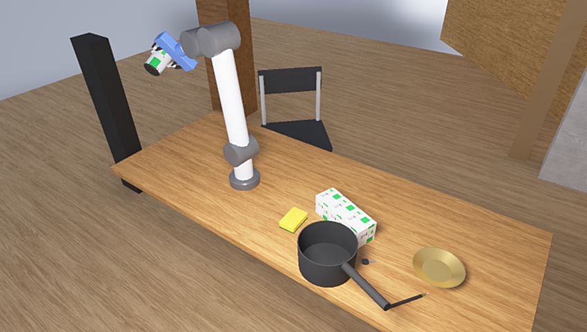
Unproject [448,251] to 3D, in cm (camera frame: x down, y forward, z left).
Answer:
(25.2, 110.6, -45.5)

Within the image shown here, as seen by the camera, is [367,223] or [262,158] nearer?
[367,223]

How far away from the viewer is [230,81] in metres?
1.18

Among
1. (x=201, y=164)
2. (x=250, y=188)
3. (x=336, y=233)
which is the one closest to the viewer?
(x=336, y=233)

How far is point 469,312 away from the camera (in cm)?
96.9

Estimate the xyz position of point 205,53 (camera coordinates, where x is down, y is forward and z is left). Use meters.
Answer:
(-0.340, 1.136, 0.265)

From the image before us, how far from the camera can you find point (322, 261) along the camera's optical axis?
110.8 centimetres

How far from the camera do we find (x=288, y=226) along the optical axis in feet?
3.93

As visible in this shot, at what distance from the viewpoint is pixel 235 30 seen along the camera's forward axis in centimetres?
112.7

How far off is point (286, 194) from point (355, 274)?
482mm

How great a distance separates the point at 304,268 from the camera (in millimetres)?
1032

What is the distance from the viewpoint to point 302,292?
6.763ft

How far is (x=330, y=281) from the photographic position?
1.02m

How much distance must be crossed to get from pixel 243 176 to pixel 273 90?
1266 millimetres

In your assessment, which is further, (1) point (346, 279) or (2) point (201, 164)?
(2) point (201, 164)

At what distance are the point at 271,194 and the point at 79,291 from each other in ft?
4.79

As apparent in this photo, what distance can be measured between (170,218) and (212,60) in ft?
5.47
